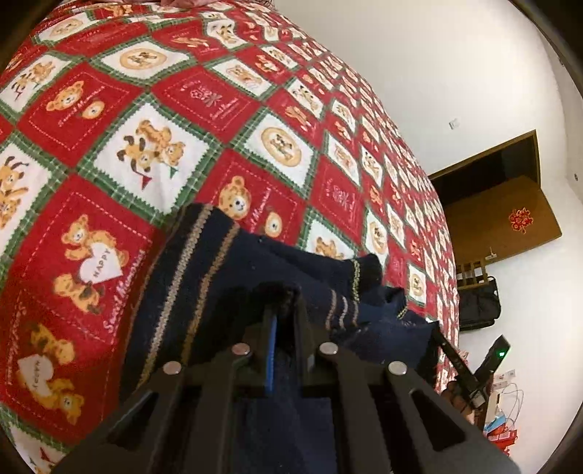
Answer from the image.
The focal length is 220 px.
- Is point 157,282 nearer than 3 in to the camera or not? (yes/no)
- no
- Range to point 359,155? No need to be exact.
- 39 cm
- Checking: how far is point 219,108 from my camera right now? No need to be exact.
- 18 cm
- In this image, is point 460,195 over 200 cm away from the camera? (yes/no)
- yes
